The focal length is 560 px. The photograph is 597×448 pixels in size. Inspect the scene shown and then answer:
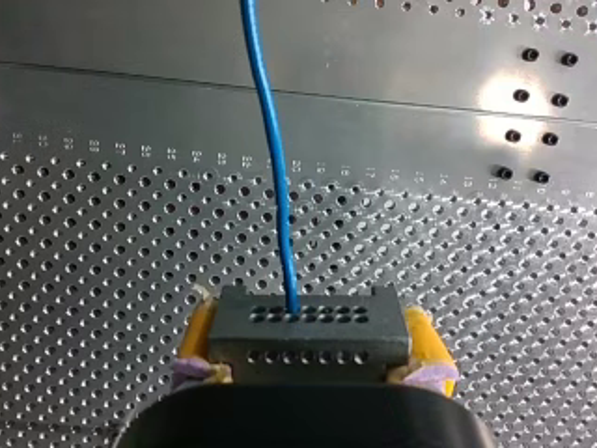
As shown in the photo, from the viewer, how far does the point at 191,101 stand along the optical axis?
17.17 inches

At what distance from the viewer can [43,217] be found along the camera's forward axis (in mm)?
464

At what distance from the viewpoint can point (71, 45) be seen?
1.393ft

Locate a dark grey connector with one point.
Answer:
[306,316]

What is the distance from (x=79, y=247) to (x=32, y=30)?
0.555 ft

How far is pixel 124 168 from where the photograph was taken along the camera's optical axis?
1.479 feet

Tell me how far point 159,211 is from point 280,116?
0.126 metres

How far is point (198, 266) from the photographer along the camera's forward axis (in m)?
0.475

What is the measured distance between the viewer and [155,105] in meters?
0.437

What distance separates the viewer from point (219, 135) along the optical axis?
0.444 m

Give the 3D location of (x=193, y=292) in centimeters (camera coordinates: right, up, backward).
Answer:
(-9.1, -5.9, -48.2)

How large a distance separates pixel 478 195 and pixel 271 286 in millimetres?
188

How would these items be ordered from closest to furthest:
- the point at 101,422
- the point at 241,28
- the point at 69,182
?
1. the point at 241,28
2. the point at 69,182
3. the point at 101,422

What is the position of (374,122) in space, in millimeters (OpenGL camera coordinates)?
(59, 79, -440)

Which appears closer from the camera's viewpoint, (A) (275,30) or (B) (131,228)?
(A) (275,30)

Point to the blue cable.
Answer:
[271, 140]

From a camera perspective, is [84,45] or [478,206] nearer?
[84,45]

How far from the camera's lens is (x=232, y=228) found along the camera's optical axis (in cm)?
46.6

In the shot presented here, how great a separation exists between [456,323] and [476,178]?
0.130 m
